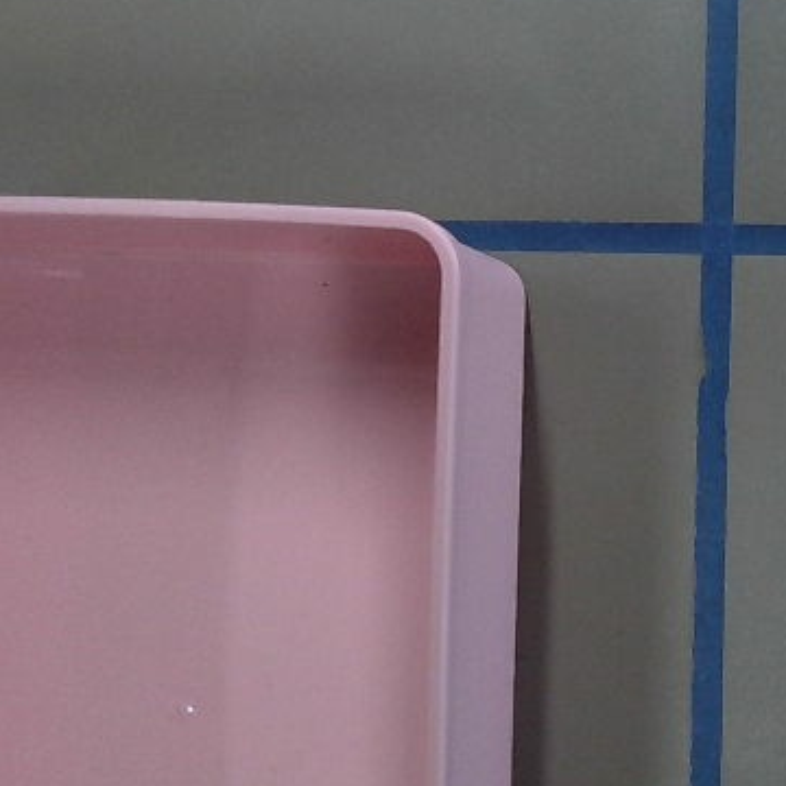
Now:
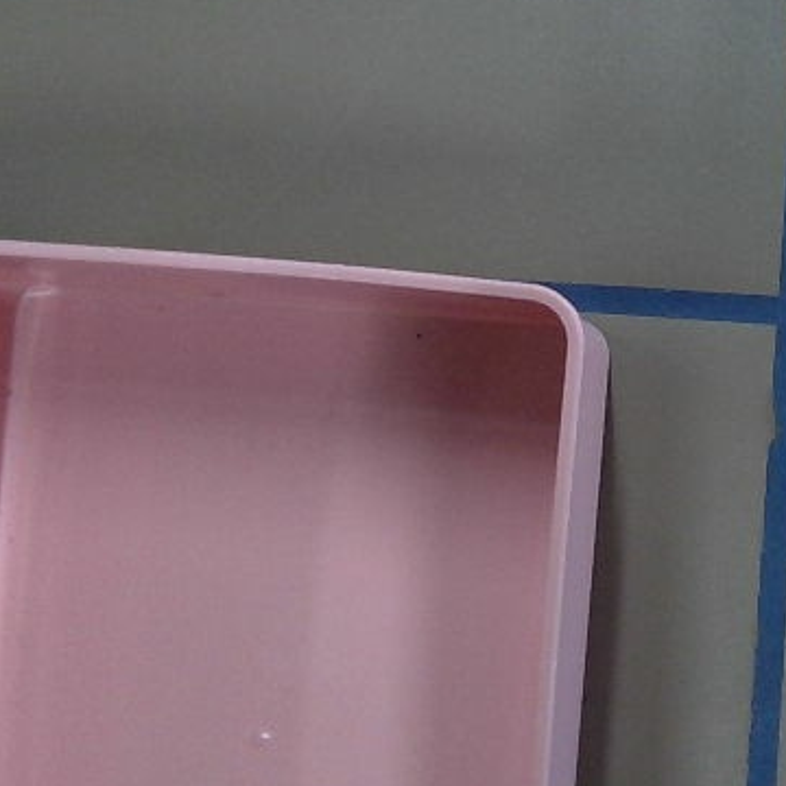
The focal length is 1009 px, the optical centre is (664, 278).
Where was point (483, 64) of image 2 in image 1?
out of view
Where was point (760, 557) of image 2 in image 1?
[695, 502]
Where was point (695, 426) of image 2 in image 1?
[620, 367]
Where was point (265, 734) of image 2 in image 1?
[186, 710]
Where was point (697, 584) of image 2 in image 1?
[630, 532]
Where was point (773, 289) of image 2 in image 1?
[697, 216]
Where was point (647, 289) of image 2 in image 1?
[562, 223]
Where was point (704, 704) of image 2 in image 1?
[642, 658]
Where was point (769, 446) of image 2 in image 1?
[699, 384]
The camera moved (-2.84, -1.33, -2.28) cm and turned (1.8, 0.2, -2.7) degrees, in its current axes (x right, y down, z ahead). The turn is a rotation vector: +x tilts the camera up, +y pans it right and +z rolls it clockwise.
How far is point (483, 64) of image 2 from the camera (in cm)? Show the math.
Same point in image 1: out of view, so can't triangulate
Depth by eye ≈ 36.8 cm
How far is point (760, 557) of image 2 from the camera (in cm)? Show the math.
Same point in image 1: (695, 502)
Lens distortion: small
With the camera's turn undone = (695, 502) rotated by (-1.8, -0.2, 2.7) degrees = (680, 537)
Shift in x = 680 − 760 = -80 px
Pixels from centre = 680 − 664 = 16 px
Depth = (focal length × move right − pixels from centre × move ahead) / shift = (1009 × (-2.84) − 16 × (-2.28)) / (-80) = (-2865.56 − (-36.48)) / (-80) = -2829.08 / (-80) = 35.4 cm
